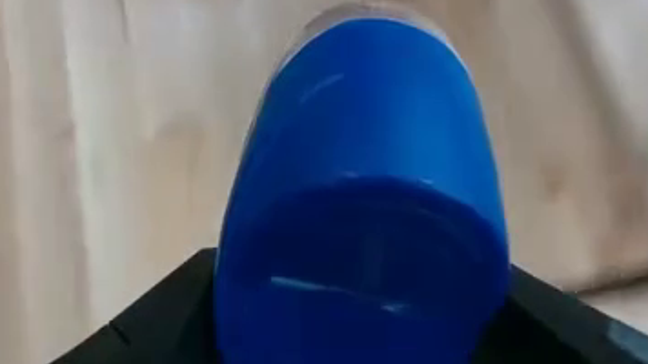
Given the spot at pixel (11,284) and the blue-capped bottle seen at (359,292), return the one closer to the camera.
The blue-capped bottle seen at (359,292).
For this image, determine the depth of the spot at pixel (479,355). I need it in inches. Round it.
About 4 inches.
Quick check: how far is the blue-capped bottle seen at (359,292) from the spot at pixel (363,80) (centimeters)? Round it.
About 3 centimeters.
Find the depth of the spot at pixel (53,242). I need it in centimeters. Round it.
About 38 centimeters.
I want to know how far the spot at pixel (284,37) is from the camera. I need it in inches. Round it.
About 17 inches.
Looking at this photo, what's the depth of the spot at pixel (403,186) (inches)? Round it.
About 3 inches.
